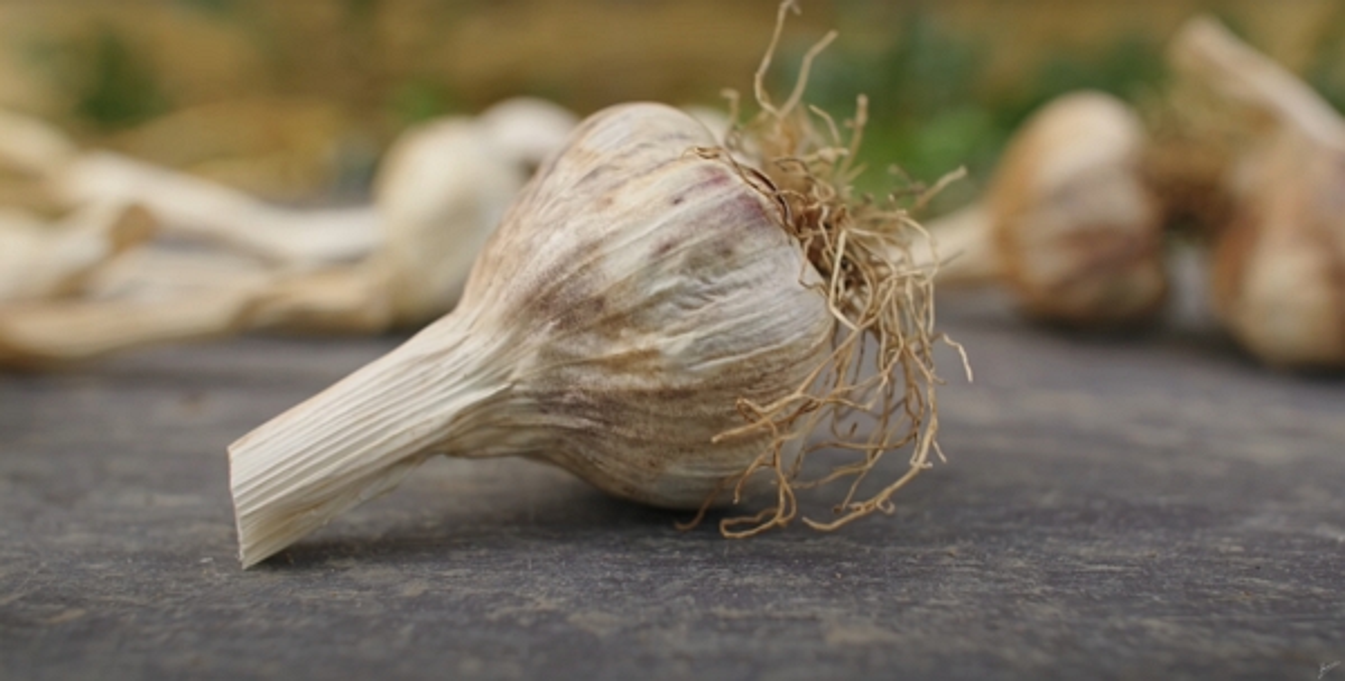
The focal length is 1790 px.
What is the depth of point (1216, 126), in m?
0.426
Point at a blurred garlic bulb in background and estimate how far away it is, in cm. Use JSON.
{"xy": [1065, 220], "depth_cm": 42.5}
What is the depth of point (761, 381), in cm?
27.9
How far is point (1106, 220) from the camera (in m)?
0.423
